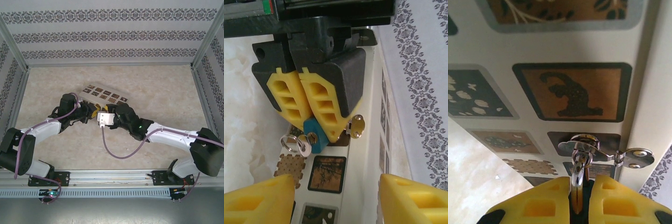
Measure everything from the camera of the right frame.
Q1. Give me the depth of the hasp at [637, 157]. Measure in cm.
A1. 7.6cm

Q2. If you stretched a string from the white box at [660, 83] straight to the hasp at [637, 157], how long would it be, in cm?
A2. 3.9cm

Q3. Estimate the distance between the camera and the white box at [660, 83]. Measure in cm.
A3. 4.5cm

